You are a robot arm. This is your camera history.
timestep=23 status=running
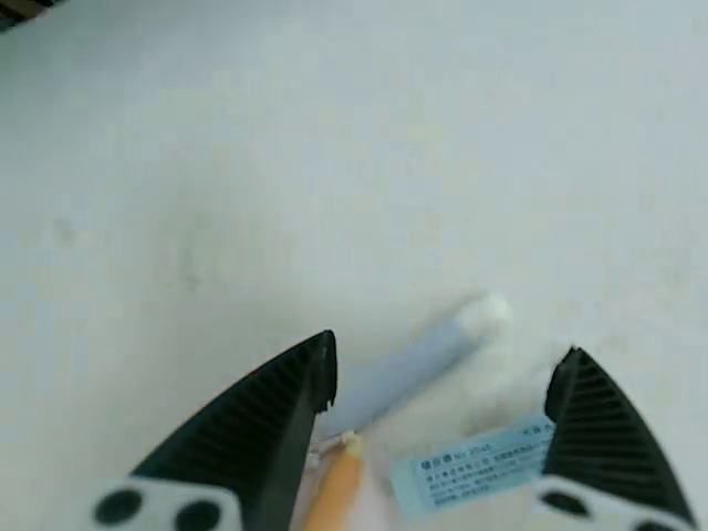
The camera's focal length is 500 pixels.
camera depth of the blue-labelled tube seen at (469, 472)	153 mm
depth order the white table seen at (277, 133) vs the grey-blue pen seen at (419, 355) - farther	the white table
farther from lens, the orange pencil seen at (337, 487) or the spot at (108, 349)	the spot at (108, 349)
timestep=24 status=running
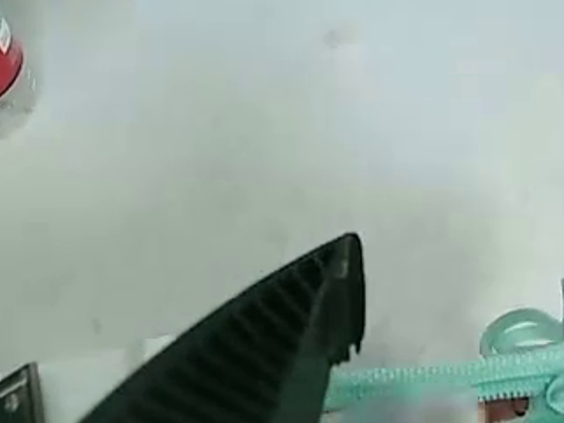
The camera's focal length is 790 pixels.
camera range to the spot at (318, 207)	424 mm
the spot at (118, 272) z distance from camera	419 mm
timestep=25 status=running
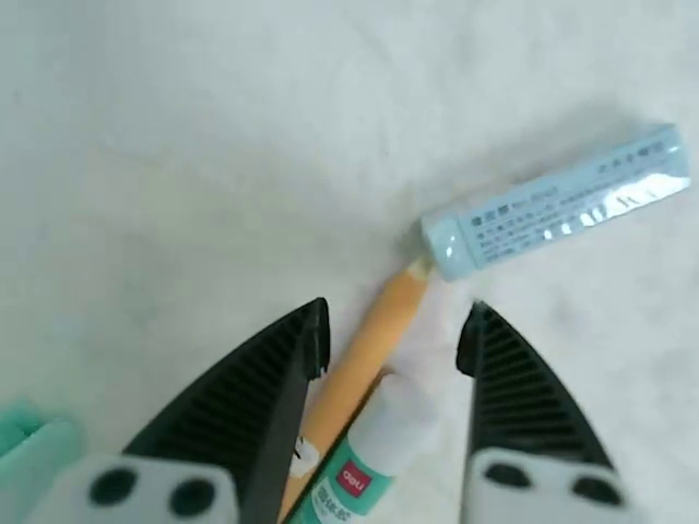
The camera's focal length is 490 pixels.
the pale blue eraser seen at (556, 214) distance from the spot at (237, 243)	95 mm
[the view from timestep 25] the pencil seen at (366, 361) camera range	158 mm
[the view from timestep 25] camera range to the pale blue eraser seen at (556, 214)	140 mm
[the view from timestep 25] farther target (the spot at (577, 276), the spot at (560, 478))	the spot at (577, 276)
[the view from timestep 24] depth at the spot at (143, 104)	461 mm
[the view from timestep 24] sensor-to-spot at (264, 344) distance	108 mm
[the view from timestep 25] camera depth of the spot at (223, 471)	79 mm
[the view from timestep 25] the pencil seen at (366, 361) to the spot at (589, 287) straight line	72 mm
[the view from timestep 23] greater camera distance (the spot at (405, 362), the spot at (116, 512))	the spot at (405, 362)
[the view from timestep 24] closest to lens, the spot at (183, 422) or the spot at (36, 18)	the spot at (183, 422)
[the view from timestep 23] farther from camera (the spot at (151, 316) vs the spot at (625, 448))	the spot at (151, 316)
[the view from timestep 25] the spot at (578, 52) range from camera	132 mm
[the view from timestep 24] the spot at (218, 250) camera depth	419 mm
